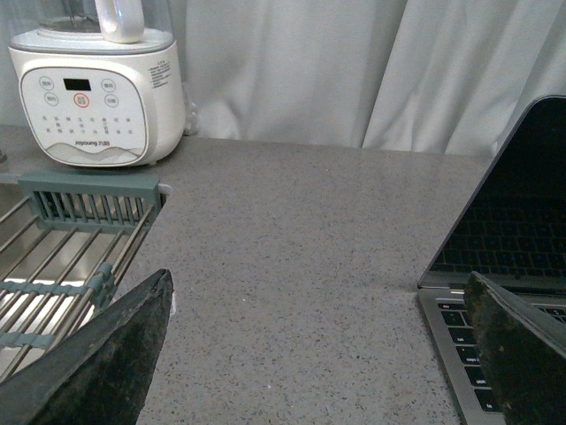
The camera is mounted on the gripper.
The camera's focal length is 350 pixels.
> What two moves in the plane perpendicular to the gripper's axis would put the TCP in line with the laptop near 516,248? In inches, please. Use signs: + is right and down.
7.9, 4.5
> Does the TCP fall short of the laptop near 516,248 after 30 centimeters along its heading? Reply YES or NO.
NO
